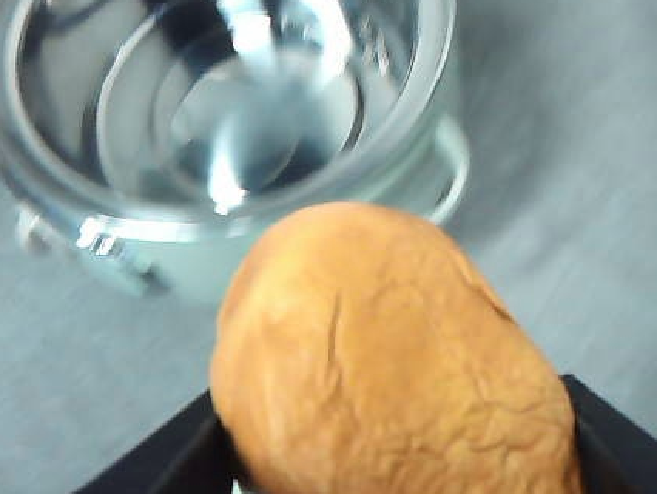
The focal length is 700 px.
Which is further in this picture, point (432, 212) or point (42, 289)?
point (42, 289)

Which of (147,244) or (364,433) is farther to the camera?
(147,244)

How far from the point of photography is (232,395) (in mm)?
104

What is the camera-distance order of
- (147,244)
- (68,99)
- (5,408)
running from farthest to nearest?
(5,408), (68,99), (147,244)

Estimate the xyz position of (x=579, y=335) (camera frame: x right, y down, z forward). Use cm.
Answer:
(14.6, 5.2, 39.6)

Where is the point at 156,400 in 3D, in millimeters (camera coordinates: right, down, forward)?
(-100, 90, 423)

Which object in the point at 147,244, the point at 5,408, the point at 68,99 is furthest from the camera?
the point at 5,408

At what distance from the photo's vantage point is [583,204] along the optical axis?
1.388ft

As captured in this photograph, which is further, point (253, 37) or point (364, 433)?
point (253, 37)

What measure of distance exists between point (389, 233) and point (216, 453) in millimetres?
42

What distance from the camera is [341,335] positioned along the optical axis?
9.9cm

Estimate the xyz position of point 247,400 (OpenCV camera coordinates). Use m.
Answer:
(-0.011, 0.022, 0.100)

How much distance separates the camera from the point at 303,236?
11.1 cm

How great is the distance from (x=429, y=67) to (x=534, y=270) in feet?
0.515

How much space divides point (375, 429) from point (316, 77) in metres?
0.386

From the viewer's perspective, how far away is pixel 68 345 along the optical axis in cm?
44.4

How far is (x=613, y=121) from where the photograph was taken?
17.29 inches

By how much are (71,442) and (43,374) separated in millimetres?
46

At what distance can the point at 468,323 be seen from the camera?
0.105 m

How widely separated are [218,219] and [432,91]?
4.39 inches

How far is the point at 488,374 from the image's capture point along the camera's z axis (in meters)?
0.102

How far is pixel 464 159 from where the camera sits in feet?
1.027

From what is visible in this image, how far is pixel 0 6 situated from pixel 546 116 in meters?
0.320
